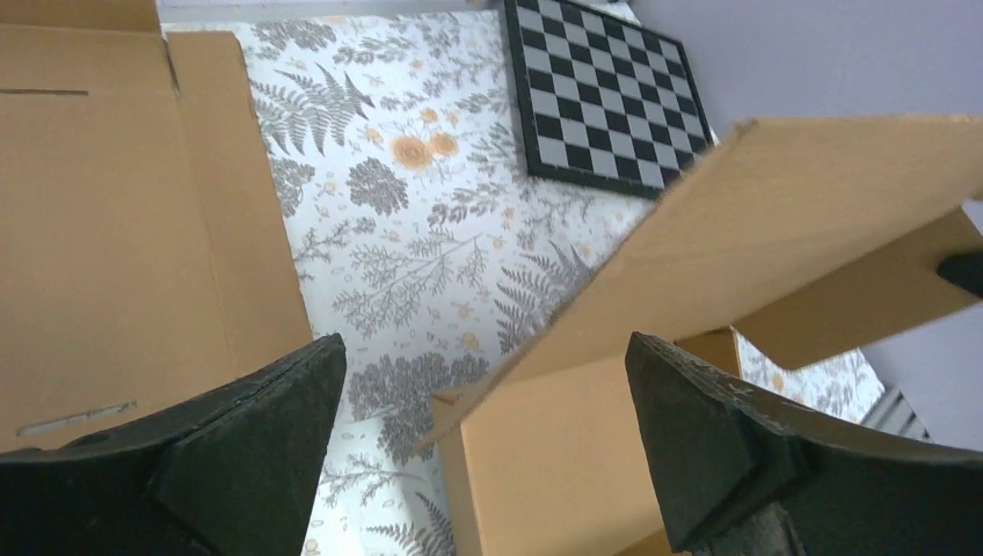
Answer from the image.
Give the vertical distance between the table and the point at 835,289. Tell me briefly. Relative to the table, the height of the point at 835,289 is 217 millimetres.
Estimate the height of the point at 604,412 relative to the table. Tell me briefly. Measured up from the table, the point at 604,412 is at 39 millimetres.
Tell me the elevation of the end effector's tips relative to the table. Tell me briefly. The tool tip's height over the table is 273 millimetres.
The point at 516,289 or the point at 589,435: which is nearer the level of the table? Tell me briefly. The one that's lower is the point at 516,289.
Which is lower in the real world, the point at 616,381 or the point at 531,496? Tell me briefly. The one that's lower is the point at 531,496.
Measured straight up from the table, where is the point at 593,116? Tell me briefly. Relative to the table, the height of the point at 593,116 is 21 millimetres.
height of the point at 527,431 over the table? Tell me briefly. Relative to the table, the height of the point at 527,431 is 36 millimetres.
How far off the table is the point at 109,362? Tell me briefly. Relative to the table, the height of the point at 109,362 is 0 millimetres.
